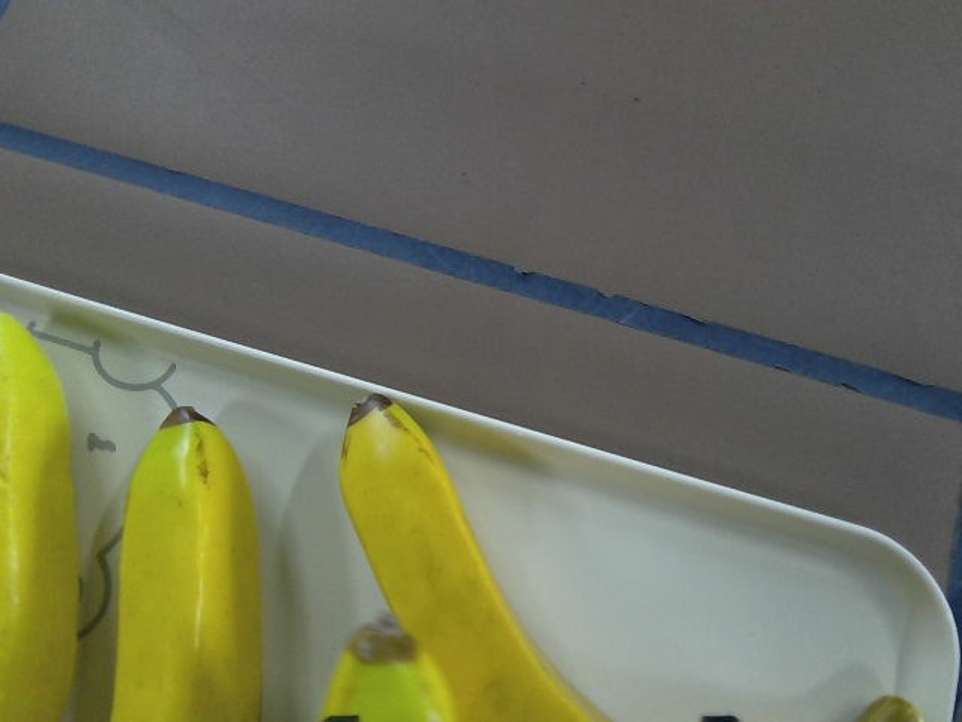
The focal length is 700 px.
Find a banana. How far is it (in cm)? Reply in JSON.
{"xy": [188, 605], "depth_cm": 19.1}
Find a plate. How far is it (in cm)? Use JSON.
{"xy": [686, 597], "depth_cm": 22.1}
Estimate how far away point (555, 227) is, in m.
0.25
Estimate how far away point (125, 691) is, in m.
0.19
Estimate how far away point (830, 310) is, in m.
0.24
